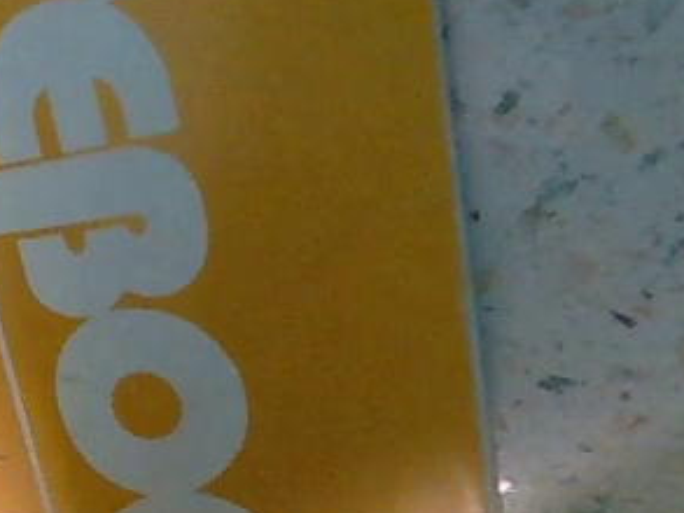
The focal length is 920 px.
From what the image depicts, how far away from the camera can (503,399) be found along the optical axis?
7.8cm

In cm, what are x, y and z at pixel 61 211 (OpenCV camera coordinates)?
(-2.5, -0.4, 7.9)

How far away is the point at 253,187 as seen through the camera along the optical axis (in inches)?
2.92

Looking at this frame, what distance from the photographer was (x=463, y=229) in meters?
0.074

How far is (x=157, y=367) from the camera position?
0.081 metres

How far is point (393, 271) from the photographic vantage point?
0.075 metres

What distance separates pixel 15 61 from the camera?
0.076 metres

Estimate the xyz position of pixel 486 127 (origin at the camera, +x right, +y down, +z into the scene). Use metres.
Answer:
(0.010, -0.009, 0.072)

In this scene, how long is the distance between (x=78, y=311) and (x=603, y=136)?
4.6 centimetres

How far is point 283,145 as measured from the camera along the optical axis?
0.073m

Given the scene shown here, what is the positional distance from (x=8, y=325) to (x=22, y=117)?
0.067 ft

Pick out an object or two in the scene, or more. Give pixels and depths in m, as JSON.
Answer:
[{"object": "notebook", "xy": [143, 248], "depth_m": 0.078}]

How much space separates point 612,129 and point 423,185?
0.045 feet

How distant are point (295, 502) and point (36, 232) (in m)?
0.034

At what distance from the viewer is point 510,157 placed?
0.072 metres
